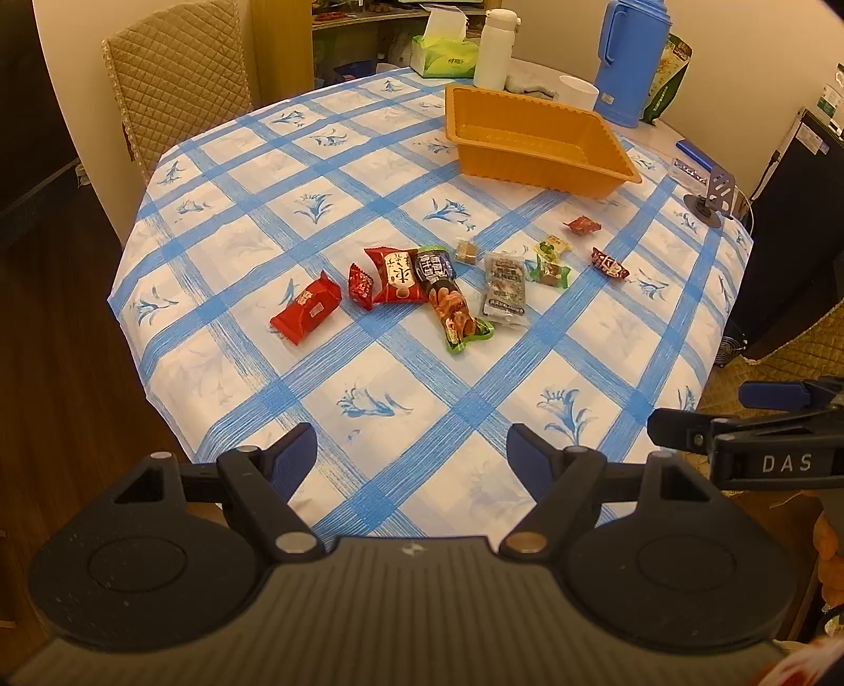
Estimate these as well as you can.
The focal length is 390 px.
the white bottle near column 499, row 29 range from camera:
23 inches
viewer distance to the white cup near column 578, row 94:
23 inches
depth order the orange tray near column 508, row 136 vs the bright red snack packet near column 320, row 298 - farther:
the orange tray
